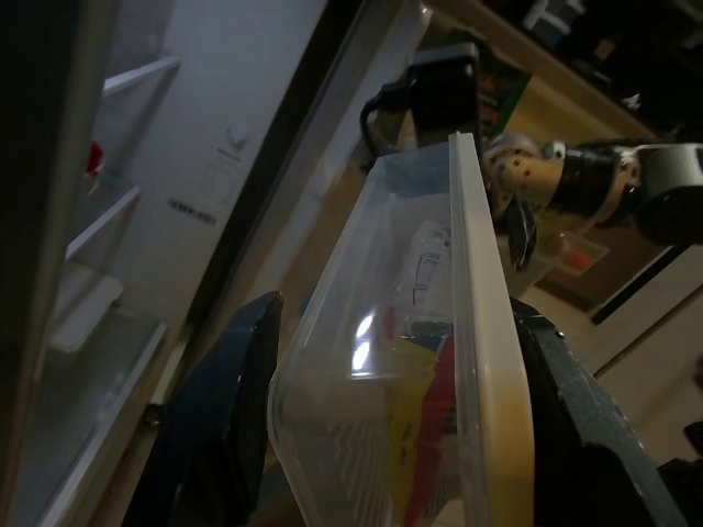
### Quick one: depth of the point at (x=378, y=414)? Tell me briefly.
9.2 cm from the camera.

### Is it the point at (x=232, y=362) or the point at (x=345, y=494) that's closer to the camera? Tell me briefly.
The point at (x=232, y=362), I think.

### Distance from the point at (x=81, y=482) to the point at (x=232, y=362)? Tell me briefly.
About 61.7 cm.

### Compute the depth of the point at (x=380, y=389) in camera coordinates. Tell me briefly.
Around 9.2 cm.

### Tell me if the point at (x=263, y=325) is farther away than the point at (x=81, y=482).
no

